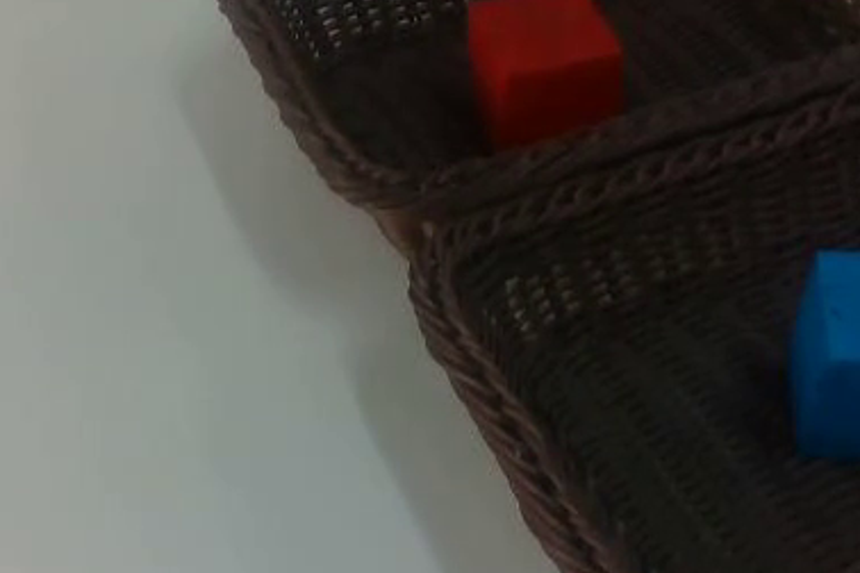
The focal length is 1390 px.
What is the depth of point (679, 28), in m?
0.635
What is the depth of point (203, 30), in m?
0.676
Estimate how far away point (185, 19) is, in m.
0.682
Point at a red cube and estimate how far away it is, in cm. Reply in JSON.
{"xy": [544, 60], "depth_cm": 53.9}
